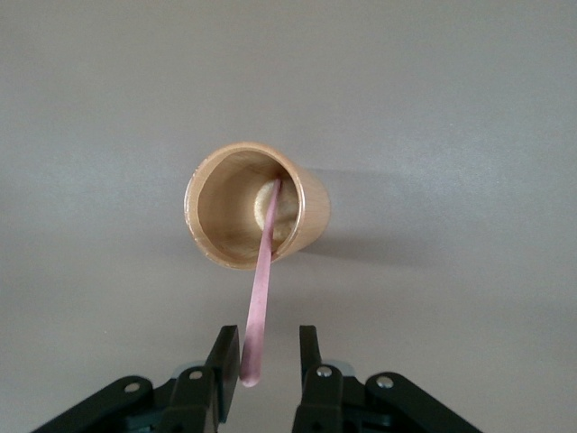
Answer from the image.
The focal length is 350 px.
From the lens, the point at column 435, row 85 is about 12 inches away.
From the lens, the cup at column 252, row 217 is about 14 inches away.
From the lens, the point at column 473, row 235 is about 12 inches away.
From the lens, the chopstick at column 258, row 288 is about 8 inches away.
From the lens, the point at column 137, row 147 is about 15 inches away.
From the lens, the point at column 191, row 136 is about 15 inches away.
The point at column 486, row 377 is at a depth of 12 inches.
